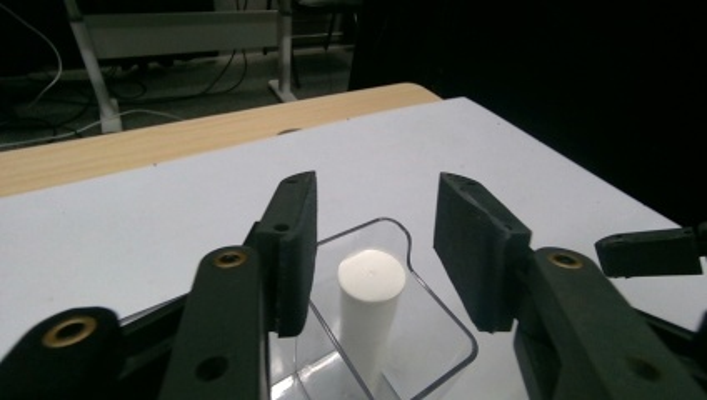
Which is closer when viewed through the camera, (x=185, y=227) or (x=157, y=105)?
(x=185, y=227)

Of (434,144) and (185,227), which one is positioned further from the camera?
(434,144)

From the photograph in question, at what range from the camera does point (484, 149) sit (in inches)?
15.94

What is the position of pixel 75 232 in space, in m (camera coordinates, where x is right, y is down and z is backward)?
(-0.191, 0.022, -0.246)

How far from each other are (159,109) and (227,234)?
149.6 cm

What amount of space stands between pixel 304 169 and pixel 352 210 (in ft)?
0.21

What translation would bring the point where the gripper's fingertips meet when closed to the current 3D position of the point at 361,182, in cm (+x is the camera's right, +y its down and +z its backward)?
(-0.3, -1.8, -21.6)

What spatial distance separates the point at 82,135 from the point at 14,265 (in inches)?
53.88

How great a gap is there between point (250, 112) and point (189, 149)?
9.5 cm

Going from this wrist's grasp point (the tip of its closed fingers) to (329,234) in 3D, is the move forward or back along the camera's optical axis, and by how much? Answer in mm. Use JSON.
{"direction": "forward", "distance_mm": 164}

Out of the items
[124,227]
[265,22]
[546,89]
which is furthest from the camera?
[265,22]

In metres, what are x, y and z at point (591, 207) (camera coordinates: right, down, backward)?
(0.234, 0.007, -0.354)

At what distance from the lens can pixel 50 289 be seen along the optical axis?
8.44 inches

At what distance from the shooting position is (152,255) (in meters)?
0.24

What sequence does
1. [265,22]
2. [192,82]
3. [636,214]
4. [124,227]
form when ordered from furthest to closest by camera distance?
[192,82]
[265,22]
[636,214]
[124,227]

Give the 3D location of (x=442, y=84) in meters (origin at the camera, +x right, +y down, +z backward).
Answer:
(0.288, -0.377, -1.171)

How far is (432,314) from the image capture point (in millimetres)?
145

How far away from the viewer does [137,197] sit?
0.28 meters

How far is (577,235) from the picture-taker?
1.042 feet

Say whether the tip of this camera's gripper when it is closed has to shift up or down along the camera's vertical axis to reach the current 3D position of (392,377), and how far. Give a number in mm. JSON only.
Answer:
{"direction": "down", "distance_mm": 92}

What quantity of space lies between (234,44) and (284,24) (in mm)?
228

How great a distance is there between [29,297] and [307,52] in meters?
2.15

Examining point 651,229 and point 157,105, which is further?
point 157,105

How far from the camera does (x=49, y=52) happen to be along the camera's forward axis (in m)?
1.48

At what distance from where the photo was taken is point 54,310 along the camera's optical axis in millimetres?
205

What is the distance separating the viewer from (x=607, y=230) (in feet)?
1.08

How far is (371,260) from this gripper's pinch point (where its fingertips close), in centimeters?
3.9
